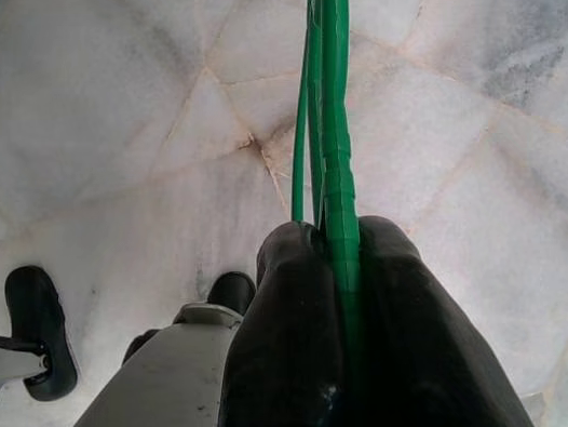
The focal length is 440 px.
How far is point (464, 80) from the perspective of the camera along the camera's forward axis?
65.7 centimetres

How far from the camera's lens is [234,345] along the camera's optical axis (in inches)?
2.44

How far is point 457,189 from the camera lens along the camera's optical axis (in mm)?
653

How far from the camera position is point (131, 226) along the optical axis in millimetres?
628

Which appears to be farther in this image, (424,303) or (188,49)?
(188,49)

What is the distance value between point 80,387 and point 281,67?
0.554m

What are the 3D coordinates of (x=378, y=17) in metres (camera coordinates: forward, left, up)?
(0.652, -0.139, 0.289)

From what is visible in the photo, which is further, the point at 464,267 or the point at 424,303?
the point at 464,267

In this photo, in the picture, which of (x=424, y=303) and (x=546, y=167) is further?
(x=546, y=167)

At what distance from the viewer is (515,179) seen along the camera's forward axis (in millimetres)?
658

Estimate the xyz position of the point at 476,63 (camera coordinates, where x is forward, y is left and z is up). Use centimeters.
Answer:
(65.8, -28.5, 22.2)

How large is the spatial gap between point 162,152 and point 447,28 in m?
0.460

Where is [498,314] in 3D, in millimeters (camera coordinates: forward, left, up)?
(655, -315, -148)

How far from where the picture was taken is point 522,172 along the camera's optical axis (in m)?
0.659

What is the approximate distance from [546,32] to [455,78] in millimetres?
155

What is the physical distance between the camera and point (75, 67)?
0.633 meters

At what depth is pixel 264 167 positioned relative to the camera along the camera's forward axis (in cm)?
63.6

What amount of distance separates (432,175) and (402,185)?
0.047m

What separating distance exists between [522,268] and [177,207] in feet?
1.688

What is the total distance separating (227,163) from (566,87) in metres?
0.515

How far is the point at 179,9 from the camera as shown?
639 mm
